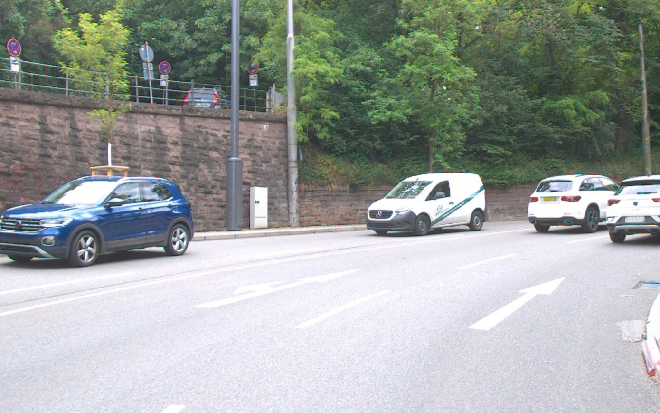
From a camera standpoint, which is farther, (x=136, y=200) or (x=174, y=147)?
(x=174, y=147)

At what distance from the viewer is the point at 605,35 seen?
1424 inches

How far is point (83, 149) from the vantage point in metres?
22.6

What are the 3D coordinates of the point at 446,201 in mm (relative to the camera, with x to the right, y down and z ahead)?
(3580, -135, 23332)

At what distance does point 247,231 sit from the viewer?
82.8 ft

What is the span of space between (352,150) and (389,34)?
5.98m

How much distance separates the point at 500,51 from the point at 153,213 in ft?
102

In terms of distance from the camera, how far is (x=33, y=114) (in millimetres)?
21480

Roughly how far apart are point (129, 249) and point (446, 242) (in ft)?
27.2

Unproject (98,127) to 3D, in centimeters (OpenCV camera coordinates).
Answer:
(-685, -224, 2316)

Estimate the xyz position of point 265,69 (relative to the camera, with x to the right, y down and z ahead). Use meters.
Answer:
(-3.02, -6.06, 35.88)

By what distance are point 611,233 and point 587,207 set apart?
3919 mm

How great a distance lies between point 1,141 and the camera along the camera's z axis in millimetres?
20512

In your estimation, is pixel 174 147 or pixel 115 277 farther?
pixel 174 147

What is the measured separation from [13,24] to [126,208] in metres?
18.9

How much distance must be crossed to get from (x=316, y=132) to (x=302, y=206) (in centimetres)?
336

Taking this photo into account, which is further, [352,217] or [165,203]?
[352,217]

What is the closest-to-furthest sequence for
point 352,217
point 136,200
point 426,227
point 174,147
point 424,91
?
point 136,200
point 426,227
point 174,147
point 352,217
point 424,91

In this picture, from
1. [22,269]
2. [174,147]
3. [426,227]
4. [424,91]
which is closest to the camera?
[22,269]

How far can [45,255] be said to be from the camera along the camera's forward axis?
13.8m

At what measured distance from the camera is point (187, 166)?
1008 inches

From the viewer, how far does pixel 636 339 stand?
792cm

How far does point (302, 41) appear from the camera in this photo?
2970cm
